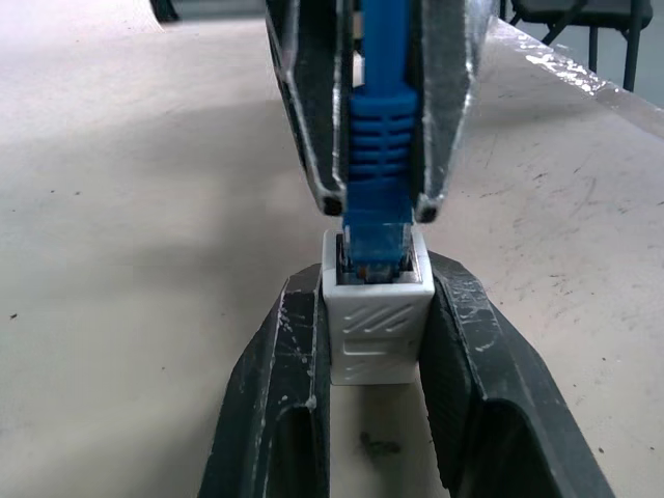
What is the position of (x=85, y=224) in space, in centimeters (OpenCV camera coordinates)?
(-8.4, -0.9, 13.9)

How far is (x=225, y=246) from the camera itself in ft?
0.420

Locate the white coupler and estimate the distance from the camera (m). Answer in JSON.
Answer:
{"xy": [376, 326], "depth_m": 0.081}

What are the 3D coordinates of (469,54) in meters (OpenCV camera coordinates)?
(0.020, -0.029, 0.060)

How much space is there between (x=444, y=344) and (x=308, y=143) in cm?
4.0

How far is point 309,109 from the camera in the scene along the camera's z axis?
0.198ft

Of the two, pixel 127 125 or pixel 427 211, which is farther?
pixel 127 125

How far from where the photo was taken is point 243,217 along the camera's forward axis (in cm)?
13.8

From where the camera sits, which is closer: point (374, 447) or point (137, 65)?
point (374, 447)

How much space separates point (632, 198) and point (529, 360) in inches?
4.42

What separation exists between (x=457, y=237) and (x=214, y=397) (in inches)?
3.29

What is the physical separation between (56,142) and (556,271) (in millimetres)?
204

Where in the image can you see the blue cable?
(382, 155)

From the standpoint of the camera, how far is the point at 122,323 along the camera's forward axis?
0.109 m

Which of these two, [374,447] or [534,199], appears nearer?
[374,447]

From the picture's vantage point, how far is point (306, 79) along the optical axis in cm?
6.1

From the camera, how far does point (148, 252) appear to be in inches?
5.02

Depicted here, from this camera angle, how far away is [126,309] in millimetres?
112

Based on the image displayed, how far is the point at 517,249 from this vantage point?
0.124 m
